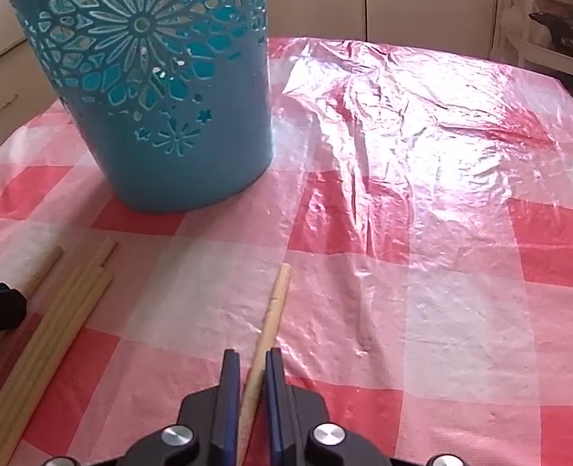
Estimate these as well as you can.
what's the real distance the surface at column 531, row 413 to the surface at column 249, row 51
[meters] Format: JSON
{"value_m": 0.178}
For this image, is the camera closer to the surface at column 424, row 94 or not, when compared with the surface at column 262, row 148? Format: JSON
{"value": false}
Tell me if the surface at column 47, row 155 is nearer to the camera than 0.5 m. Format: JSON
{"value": true}
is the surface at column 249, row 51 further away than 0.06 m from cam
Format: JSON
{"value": true}
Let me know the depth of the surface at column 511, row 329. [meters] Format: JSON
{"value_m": 0.126}
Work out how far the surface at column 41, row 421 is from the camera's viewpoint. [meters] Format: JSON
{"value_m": 0.110}
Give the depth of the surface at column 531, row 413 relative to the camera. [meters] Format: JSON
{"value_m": 0.101}
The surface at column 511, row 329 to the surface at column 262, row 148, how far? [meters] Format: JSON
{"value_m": 0.145}
